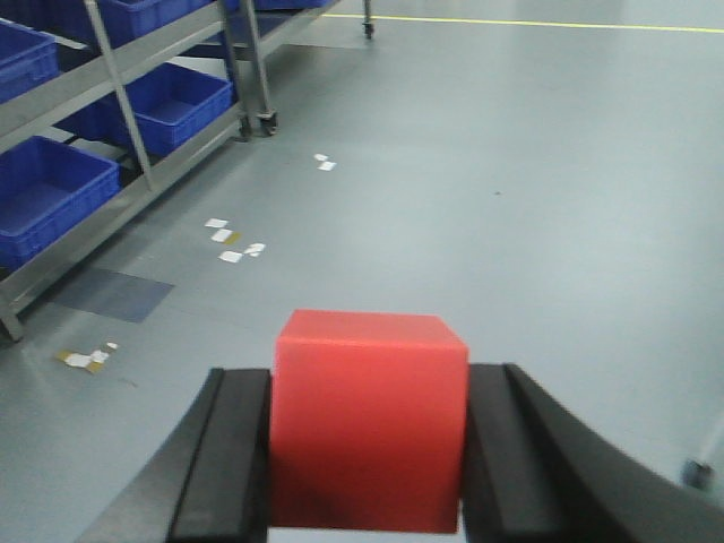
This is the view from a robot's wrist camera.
Depth comparison between the point at x=604, y=293 and the point at x=253, y=516: which is farther?
=> The point at x=604, y=293
The red block at x=368, y=414 further away than the point at x=84, y=70? Reply YES or NO.
=> NO
The point at x=604, y=293 from the red block at x=368, y=414, distance?
=> 159 cm
What is the distance between the camera and the point at x=181, y=162?
=> 210 cm
Estimate depth: the point at x=597, y=118.
=> 237 cm
Find the real distance, not the image one, between the point at x=181, y=162 and the point at x=84, y=70.
=> 50 cm
Less than 400 cm from the camera: is that where the point at x=370, y=164 is? Reply YES or NO.
=> YES
